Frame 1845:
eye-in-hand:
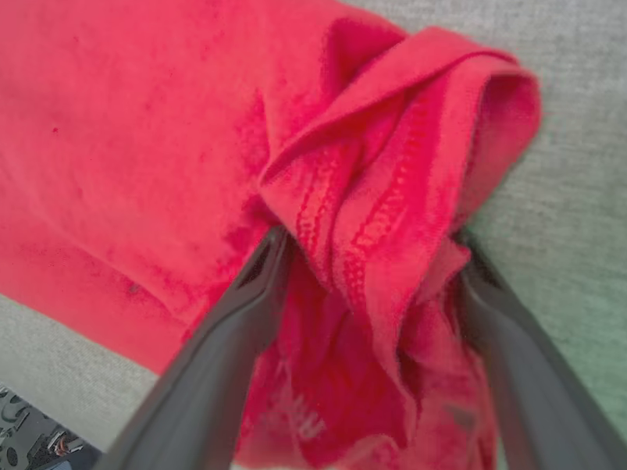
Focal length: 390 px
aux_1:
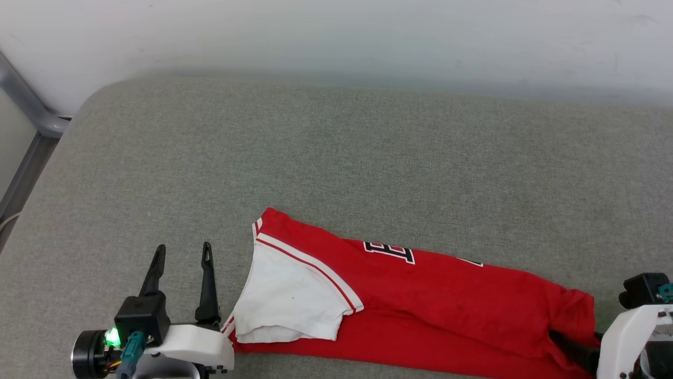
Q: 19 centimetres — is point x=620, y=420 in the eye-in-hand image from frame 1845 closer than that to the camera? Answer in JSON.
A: {"result": true}
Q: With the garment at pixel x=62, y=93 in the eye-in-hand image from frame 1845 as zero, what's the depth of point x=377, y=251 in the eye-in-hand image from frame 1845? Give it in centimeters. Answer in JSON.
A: {"result_cm": -5.9}
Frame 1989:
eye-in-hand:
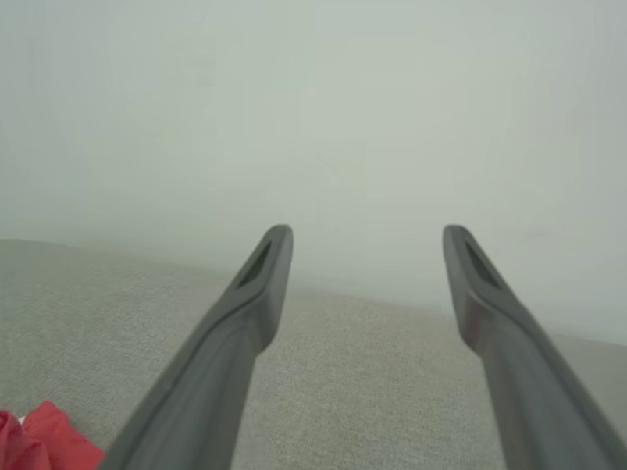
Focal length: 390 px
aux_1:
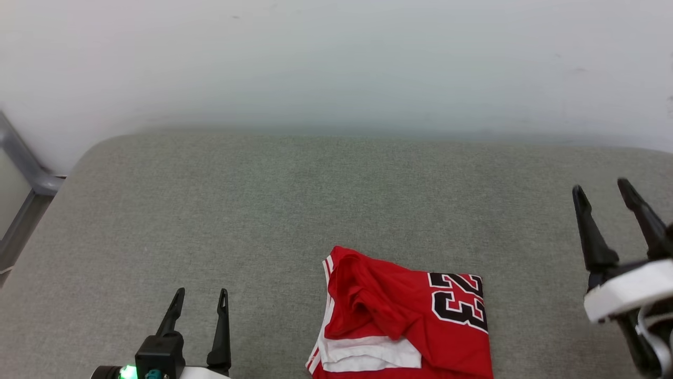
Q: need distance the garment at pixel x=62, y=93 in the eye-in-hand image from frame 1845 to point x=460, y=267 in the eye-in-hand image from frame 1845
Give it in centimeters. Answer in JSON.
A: {"result_cm": 14.1}
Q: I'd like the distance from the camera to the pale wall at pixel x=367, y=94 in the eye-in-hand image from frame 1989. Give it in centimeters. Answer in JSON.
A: {"result_cm": 54.9}
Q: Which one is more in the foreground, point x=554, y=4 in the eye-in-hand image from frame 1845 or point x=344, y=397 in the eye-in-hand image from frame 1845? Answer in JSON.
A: {"result": "point x=554, y=4 in the eye-in-hand image from frame 1845"}
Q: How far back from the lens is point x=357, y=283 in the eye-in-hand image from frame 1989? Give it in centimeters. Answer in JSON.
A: {"result_cm": 66.6}
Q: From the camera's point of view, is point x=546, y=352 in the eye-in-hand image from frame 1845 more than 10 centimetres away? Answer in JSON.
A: {"result": false}
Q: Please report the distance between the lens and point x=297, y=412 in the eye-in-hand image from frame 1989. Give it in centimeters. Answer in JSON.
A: {"result_cm": 33.6}
